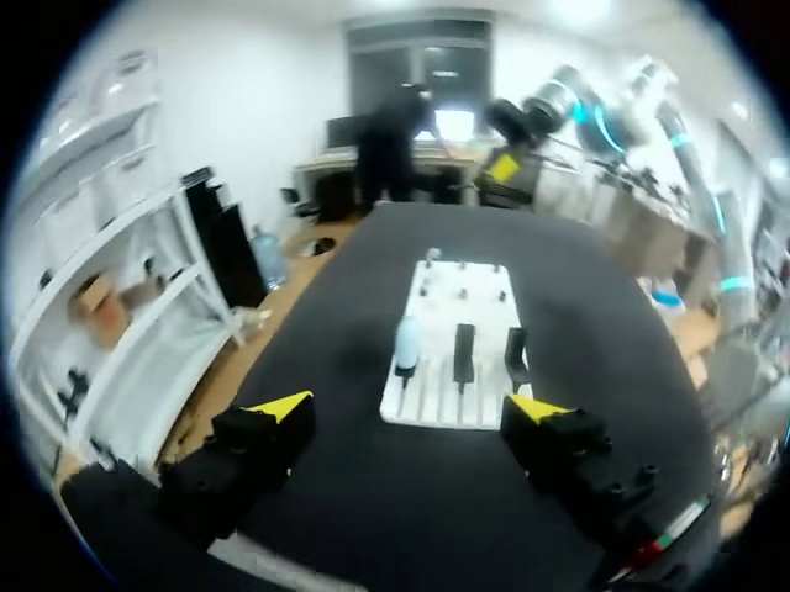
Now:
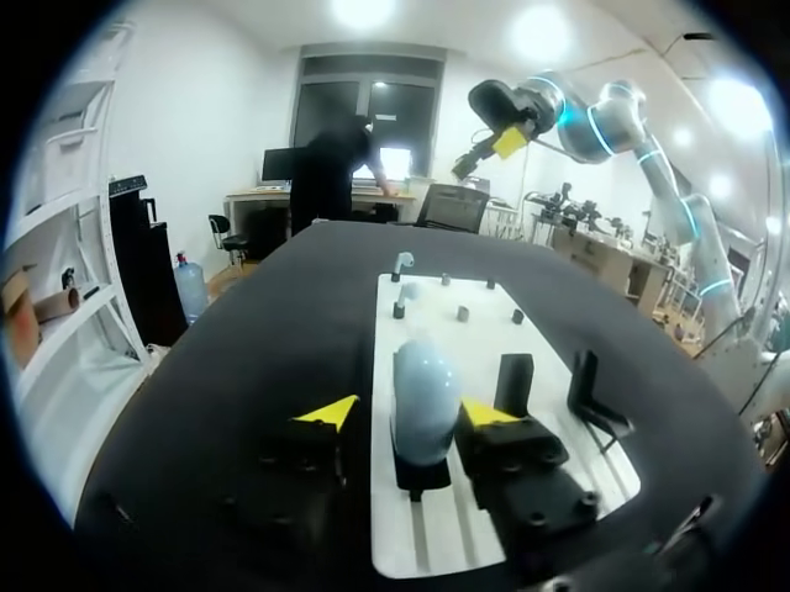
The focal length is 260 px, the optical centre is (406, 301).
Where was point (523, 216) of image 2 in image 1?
[586, 178]
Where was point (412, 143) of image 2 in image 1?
[471, 104]
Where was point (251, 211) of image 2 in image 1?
[319, 179]
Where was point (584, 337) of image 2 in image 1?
[558, 314]
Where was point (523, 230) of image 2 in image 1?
[586, 191]
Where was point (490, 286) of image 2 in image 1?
[496, 270]
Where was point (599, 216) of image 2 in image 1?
[657, 182]
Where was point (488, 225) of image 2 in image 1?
[549, 186]
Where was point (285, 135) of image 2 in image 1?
[343, 103]
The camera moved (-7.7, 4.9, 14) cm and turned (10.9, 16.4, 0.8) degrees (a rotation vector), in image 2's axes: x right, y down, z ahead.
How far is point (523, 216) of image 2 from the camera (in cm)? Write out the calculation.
Same point in image 1: (586, 178)
Lens distortion: too large to triangulate
Depth by eye ≈ 246.1 cm
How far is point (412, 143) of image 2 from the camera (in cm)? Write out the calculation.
Same point in image 1: (471, 104)
Lens distortion: too large to triangulate
Depth by eye ≈ 237.0 cm
